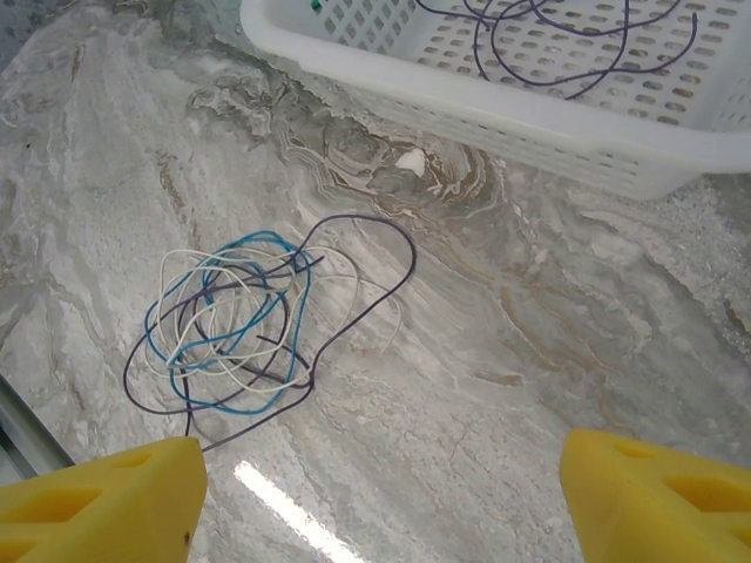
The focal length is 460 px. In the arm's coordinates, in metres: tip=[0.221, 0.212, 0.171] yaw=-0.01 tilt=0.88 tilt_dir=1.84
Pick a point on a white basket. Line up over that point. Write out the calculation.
White basket: at (642, 134)
Where the gripper would land: (480, 464)
Gap right in the picture ≈ 0.077 m
Gap up in the picture ≈ 0.098 m
Picture right, in the arm's axes = (cos(yaw), sin(yaw)) = (cos(-0.01), sin(-0.01)) = (1.000, -0.010)
Picture up, in the arm's axes = (-sin(yaw), cos(yaw)) = (0.010, 1.000)
Move = gap right · picture right + gap up · picture up = 0.077 · (1.000, -0.010) + 0.098 · (0.010, 1.000) = (0.078, 0.097) m
New position = tip + move = (0.221, 0.212) + (0.078, 0.097) = (0.299, 0.309) m
Distance to move = √(0.078² + 0.097²) = 0.124 m
Lined up before moving (within 0.02 m)? 0.124 ≥ 0.02, so no
